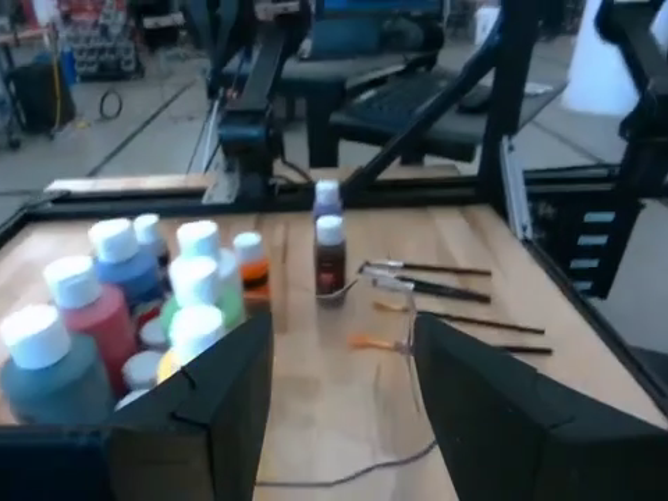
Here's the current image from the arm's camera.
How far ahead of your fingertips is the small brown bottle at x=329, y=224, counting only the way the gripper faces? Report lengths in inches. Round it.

About 13 inches, forward only.

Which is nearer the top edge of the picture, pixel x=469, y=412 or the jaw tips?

The jaw tips are nearer the top of the picture than pixel x=469, y=412.

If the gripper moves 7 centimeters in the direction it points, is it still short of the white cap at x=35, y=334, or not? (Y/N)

Y.

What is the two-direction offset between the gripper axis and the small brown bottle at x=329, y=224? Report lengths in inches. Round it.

The in-plane displacement from the gripper axis to the small brown bottle at x=329, y=224 amounts to 1 inch right and 3 inches down.

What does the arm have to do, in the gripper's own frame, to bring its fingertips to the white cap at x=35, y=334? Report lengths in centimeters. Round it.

In the tool frame, the offset from the fingertips to the white cap at x=35, y=334 is 14 centimeters left, 6 centimeters down and 10 centimeters forward.

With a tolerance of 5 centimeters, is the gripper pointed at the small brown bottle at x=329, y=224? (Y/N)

N.

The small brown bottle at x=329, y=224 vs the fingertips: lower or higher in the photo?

The small brown bottle at x=329, y=224 is higher in the photo.

